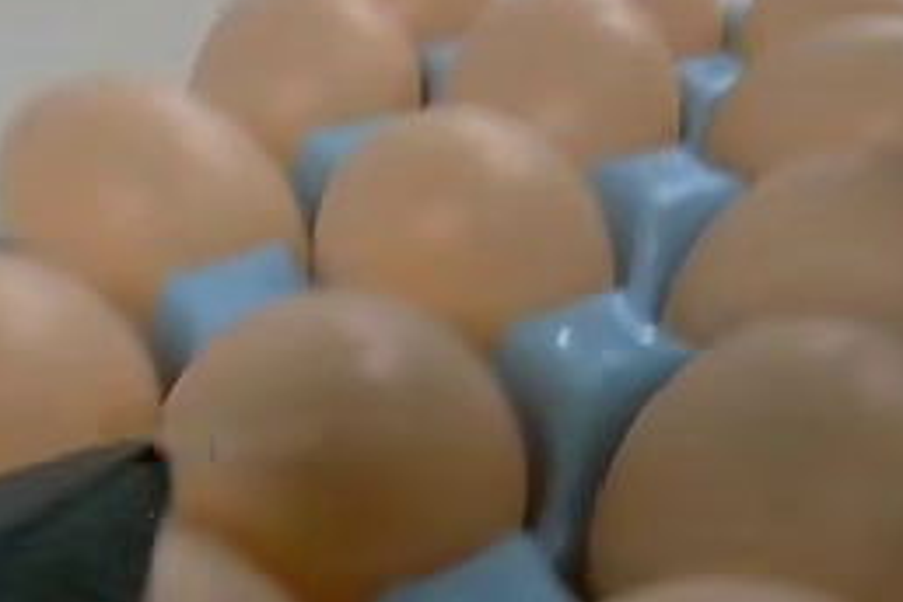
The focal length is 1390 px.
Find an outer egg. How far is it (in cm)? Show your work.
Position in the image: (456, 215)
Edges: (338, 170), (610, 281)
Size in pixels = √((610 − 338)² + (281 − 170)²) = 294 px
Actual size ≈ 4.2 cm
Distance = focal length × actual size / size in pixels = 1390 × 4.2 / 294 = 19.9 cm
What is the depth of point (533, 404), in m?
0.17
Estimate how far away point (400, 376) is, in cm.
14.9
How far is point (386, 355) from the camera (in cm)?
15.1
